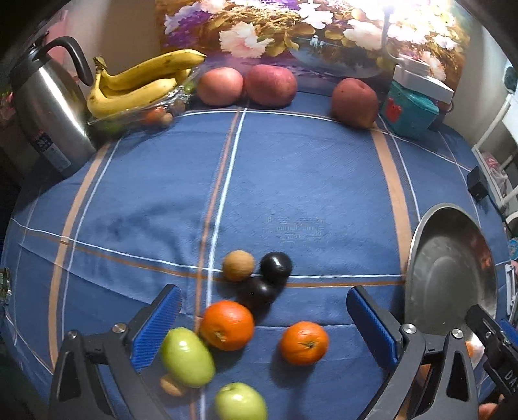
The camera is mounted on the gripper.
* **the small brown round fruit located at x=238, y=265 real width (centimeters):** 2.6
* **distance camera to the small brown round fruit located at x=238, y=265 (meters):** 0.152
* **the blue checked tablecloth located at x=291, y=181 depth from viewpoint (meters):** 0.205
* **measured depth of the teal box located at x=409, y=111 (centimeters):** 20.8
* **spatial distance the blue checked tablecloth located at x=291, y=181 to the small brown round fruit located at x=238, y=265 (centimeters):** 10.8
